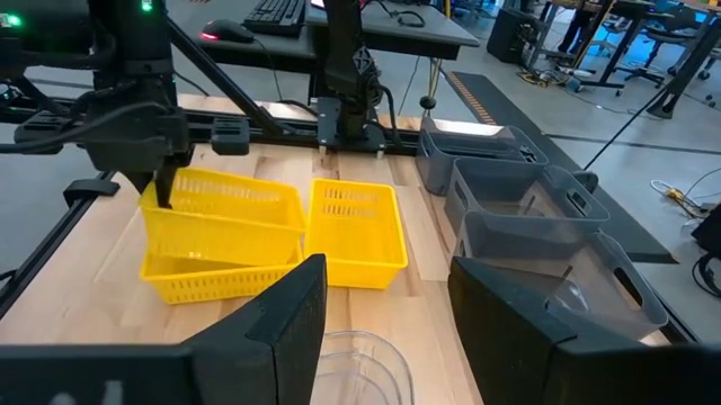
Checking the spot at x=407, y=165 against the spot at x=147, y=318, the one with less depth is the spot at x=147, y=318.
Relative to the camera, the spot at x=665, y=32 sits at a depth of 3.866 metres.
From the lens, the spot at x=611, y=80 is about 4.308 metres away.
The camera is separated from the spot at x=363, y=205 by 0.513 metres.
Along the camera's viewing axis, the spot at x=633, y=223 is 2.131 metres out.
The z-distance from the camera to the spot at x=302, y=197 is 0.557 metres.
